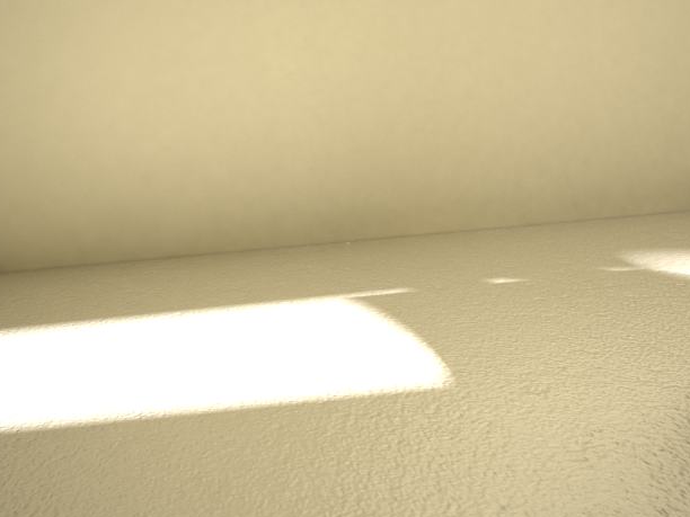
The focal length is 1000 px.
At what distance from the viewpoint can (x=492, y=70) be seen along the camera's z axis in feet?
18.9

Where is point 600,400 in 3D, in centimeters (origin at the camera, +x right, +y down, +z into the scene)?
(79, 44, 315)

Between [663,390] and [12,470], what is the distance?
1.99m

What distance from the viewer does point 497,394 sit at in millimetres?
3252

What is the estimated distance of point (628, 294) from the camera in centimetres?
434

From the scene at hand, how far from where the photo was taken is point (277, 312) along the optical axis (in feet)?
14.5

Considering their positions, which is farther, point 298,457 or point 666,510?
point 298,457

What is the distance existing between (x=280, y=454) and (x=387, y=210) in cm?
308

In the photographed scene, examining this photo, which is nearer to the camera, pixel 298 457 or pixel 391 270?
pixel 298 457

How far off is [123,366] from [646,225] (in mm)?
3288

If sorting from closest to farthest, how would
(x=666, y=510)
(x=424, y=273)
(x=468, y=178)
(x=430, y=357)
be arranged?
(x=666, y=510)
(x=430, y=357)
(x=424, y=273)
(x=468, y=178)

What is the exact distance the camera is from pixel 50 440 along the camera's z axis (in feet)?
10.2

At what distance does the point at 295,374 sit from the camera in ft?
11.7

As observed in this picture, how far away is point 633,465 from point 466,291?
1.94 metres

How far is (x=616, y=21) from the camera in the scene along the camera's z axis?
5797 mm

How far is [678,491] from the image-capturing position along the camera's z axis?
99.3 inches

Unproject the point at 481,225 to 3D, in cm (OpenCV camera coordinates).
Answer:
(81, -20, 593)

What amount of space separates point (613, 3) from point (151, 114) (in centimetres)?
275

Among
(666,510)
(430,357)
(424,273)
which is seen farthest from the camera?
(424,273)

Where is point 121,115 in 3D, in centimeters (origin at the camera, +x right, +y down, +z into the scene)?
(-124, -80, 550)

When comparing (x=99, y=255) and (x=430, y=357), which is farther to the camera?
(x=99, y=255)

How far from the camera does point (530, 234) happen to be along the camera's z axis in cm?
571

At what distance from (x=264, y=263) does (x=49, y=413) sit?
2.21 m
